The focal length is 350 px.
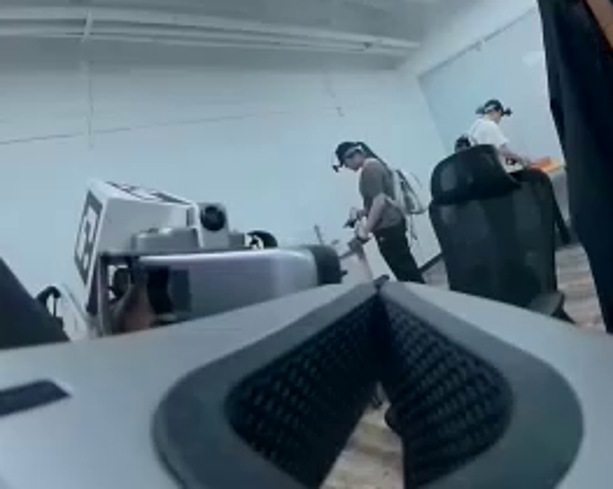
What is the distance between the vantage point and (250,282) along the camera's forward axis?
0.540ft

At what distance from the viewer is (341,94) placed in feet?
12.067

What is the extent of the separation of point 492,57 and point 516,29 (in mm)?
435

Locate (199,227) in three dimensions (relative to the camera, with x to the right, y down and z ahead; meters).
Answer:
(-0.070, -0.010, 0.241)

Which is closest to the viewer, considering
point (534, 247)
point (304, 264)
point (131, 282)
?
point (304, 264)

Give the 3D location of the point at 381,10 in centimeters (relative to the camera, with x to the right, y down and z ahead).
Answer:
(83.9, -285.2, 361.3)

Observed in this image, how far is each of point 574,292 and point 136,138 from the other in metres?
3.319

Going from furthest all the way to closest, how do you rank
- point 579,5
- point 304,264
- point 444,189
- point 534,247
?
point 444,189 > point 534,247 > point 579,5 > point 304,264

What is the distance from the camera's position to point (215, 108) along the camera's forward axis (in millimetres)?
2957

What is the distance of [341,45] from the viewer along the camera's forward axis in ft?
11.090

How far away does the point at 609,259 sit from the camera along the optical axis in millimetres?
492

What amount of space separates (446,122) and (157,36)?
3425mm

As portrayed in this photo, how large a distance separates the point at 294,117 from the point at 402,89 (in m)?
1.779

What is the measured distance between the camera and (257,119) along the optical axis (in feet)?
10.345

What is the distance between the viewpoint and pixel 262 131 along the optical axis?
3.166 meters

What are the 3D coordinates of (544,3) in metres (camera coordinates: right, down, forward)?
(0.425, -0.414, 0.433)

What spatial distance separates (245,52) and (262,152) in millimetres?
1035

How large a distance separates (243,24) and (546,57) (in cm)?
281.1

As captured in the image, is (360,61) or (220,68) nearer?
(220,68)

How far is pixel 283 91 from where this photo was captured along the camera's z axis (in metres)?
3.305

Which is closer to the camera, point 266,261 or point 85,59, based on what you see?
point 266,261

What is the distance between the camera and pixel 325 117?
11.579 ft
